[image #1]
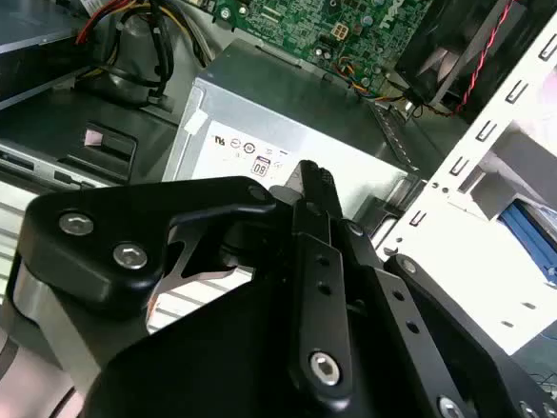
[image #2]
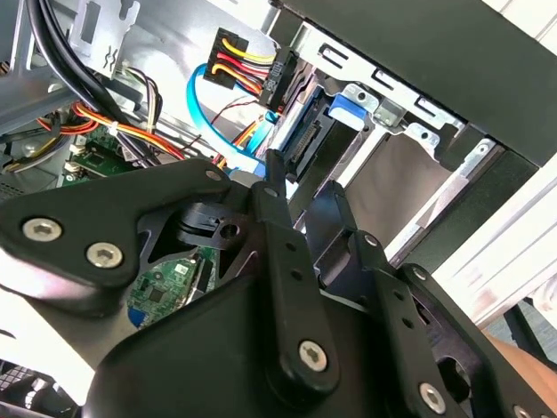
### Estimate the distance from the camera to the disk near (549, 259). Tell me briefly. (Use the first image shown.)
It's about 30 cm away.

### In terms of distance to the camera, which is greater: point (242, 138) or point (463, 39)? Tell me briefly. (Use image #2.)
Point (242, 138) is further away.

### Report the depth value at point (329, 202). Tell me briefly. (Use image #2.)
I'd say 15 cm.

